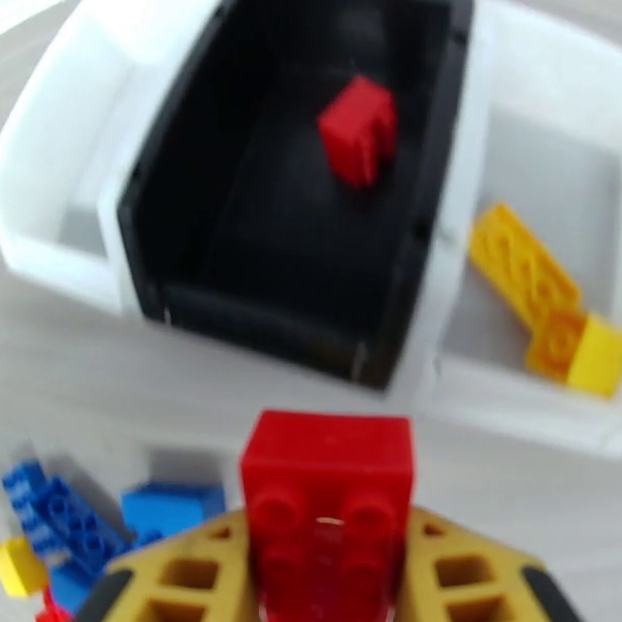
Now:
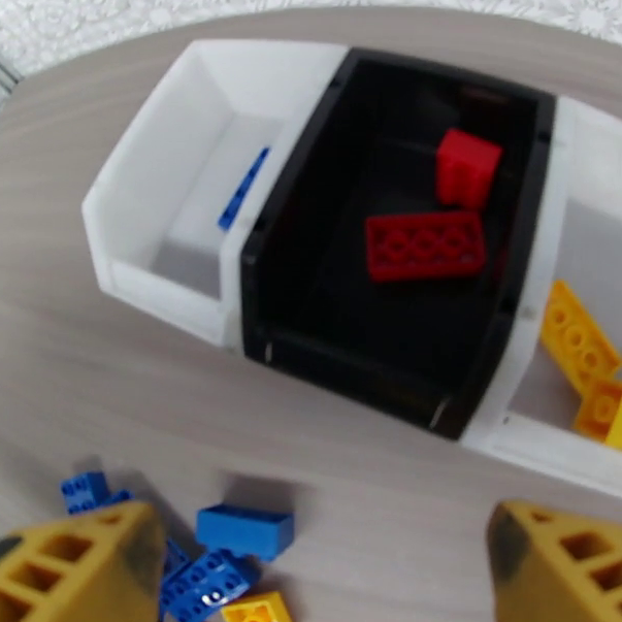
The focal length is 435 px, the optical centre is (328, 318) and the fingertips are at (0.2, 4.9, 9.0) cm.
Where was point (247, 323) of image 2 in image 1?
[137, 281]
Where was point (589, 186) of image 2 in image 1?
[525, 95]
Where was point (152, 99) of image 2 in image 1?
[42, 64]
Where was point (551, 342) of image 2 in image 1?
[495, 272]
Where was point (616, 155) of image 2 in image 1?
[553, 58]
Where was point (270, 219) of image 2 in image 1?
[145, 165]
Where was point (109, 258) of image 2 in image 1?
[12, 234]
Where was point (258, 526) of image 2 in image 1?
[182, 503]
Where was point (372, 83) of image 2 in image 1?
[264, 8]
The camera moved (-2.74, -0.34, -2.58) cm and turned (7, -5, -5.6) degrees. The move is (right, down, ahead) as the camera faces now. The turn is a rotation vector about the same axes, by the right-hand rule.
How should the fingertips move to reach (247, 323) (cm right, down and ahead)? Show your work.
In image 1: (137, 281)
Lens distortion: too large to triangulate
Depth ≈ 21.2 cm
Right of the camera = (x - centre x) × depth / focal length = (247 - 328) × 21.2 / 435 = -3.9 cm
Down from the camera = (y - centre y) × depth / focal length = (323 - 318) × 21.2 / 435 = 0.2 cm
From the fingertips = (right, down, depth) - fingertips = (-3.9, 0.2, 21.2) - (0.2, 4.9, 9.0) = (-4.1, -4.7, 12.2) cm
Between the fingers? no
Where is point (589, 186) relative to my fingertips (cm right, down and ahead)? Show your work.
In image 1: (525, 95)
Lens distortion: too large to triangulate
Depth ≈ 21.7 cm
Right of the camera ≈ 16.0 cm
Down from the camera ≈ -8.1 cm
From the fingertips = (right, down, depth) - fingertips = (16.0, -8.1, 21.7) - (0.2, 4.9, 9.0) = (15.8, -13.0, 12.7) cm
Between the fingers? no
